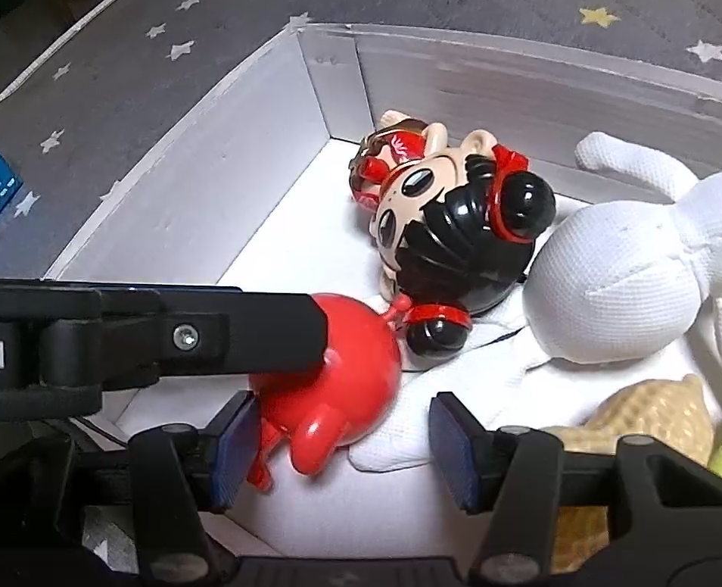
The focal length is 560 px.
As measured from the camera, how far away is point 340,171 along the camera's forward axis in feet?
0.864

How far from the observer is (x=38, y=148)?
374 millimetres

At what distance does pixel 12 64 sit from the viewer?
2356 mm

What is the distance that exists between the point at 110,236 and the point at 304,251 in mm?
85

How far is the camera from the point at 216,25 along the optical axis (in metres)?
0.402

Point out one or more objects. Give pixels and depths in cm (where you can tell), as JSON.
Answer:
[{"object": "tan toy", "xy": [645, 416], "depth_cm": 12.8}, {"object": "glossy red toy", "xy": [336, 372]}, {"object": "white cardboard box", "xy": [194, 137], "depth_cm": 20.7}]

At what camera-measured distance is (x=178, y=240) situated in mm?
218

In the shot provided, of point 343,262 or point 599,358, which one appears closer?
point 599,358

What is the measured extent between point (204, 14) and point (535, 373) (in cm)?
40.3

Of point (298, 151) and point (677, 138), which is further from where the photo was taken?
point (298, 151)

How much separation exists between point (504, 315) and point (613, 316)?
0.042m

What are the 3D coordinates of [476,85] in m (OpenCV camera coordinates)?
(0.045, -0.080, 0.204)

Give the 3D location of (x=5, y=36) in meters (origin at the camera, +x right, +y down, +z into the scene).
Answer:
(-2.219, -1.582, 2.731)

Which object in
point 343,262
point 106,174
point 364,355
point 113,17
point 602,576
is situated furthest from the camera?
point 113,17

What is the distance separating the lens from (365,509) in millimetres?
175

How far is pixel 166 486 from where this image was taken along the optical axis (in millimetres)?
76

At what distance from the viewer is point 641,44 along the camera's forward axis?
273mm

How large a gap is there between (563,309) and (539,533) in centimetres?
10.8
